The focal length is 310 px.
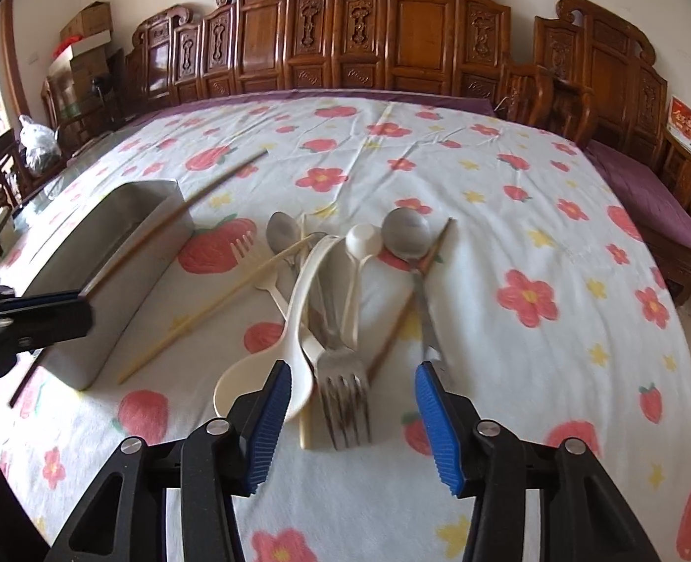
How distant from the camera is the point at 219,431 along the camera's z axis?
7.1 centimetres

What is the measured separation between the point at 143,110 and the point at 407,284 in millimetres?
2000

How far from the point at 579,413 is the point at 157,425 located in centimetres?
27.5

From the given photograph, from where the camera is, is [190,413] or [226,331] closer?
[190,413]

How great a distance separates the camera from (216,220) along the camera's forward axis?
0.29 m

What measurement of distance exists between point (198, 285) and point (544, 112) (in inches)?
28.92

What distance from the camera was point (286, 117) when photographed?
49.7 centimetres

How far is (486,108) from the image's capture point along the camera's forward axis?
33.79 inches

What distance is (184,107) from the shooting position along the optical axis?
3.854 ft

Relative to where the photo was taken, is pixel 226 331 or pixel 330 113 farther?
pixel 330 113

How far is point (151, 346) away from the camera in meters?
0.19

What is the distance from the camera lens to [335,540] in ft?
0.37

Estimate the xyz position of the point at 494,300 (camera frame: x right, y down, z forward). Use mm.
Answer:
(110, 13, 207)

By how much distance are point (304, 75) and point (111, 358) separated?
130.2 centimetres

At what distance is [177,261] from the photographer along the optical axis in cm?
25.2

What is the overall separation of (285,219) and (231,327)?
0.339 ft

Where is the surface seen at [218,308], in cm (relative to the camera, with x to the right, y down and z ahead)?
(-9.5, 1.9, 21.4)

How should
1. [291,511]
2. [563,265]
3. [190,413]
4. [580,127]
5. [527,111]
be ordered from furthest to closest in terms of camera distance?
[527,111] > [580,127] > [563,265] > [190,413] > [291,511]

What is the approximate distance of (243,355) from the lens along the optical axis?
0.615 ft

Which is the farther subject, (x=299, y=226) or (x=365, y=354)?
(x=299, y=226)

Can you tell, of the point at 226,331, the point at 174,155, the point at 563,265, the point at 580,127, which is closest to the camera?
the point at 226,331

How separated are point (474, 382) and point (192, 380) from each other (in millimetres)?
179

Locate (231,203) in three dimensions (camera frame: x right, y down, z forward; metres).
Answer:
(-0.123, -0.084, 0.307)
